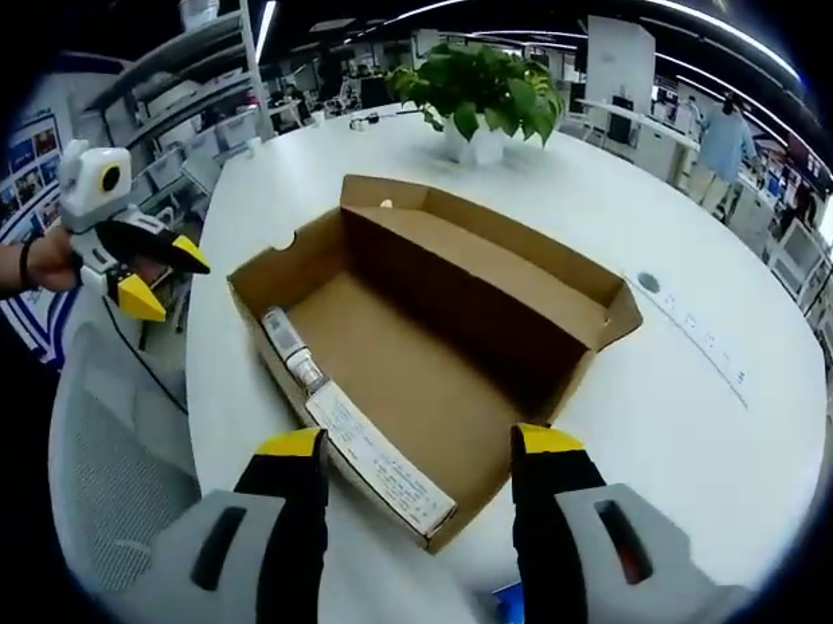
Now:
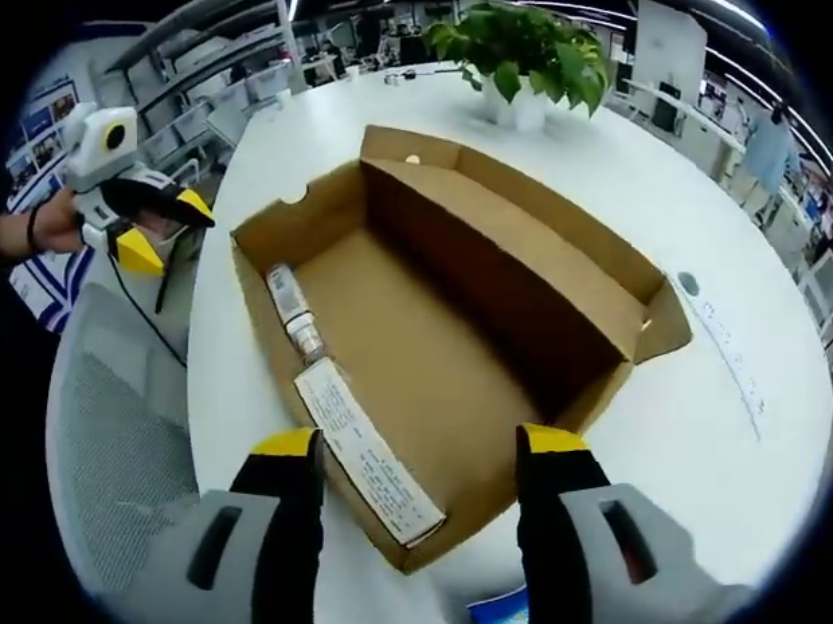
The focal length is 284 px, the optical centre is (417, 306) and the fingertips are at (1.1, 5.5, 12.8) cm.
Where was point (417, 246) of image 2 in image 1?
[397, 282]
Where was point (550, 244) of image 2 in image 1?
[517, 268]
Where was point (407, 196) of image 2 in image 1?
[385, 238]
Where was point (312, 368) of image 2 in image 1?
[317, 394]
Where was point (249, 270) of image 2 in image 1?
[247, 313]
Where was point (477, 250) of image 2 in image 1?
[452, 280]
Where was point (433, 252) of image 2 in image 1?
[413, 286]
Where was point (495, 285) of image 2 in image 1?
[470, 307]
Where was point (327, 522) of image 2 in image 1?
[335, 520]
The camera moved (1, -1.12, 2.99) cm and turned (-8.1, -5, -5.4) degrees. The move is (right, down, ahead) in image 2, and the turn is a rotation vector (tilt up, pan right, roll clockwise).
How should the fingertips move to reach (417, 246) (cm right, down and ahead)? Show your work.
In image 1: (397, 282)
Lens distortion: small
Corrected for the turn = (397, 282) rotated by (8.1, 5, 5.4) degrees = (426, 240)
Shift in x = 426 − 417 = 9 px, too small to triangulate
Depth ≈ 26.5 cm
Right of the camera = (x − centre x) × depth ÷ focal length = (417 − 417) × 26.5 ÷ 284 = 0.0 cm
Down from the camera = (y − centre y) × depth ÷ focal length = (246 − 306) × 26.5 ÷ 284 = -5.6 cm
Offset = (right, down, depth) − fingertips = (0.0, -5.6, 26.5) − (1.1, 5.5, 12.8) = (-1.1, -11.1, 13.7) cm
Between the fingers? no
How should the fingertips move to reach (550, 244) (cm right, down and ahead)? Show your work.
In image 1: (517, 268)
Lens distortion: small
Corrected for the turn = (517, 268) rotated by (8.1, 5, 5.4) degrees = (554, 235)
Shift in y = 235 − 244 = -9 px, too small to triangulate
Depth ≈ 21.9 cm
Right of the camera ≈ 11.3 cm
Down from the camera ≈ -5.2 cm
Offset = (right, down, depth) − fingertips = (11.3, -5.2, 21.9) − (1.1, 5.5, 12.8) = (10.2, -10.7, 9.1) cm
Between the fingers? no
